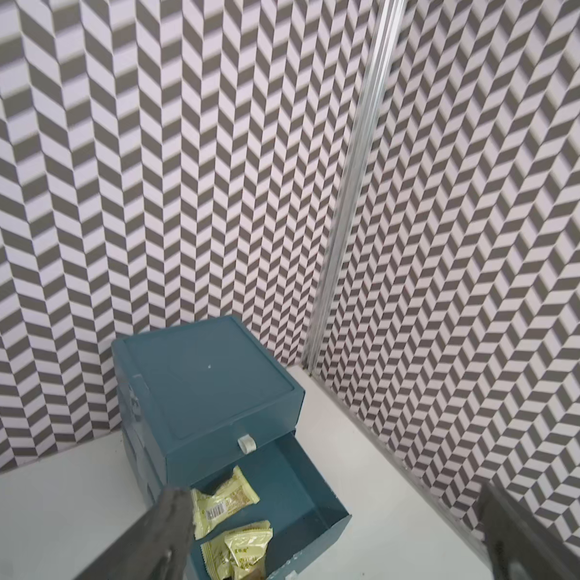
the yellow packet at x=234, y=494 distance (gripper tips) (m) = 0.410
the blue three-level drawer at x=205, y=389 offset from gripper (L/R) (m; use signs: + is right) = -0.143
the blue three-level drawer depth estimate (m) = 0.418
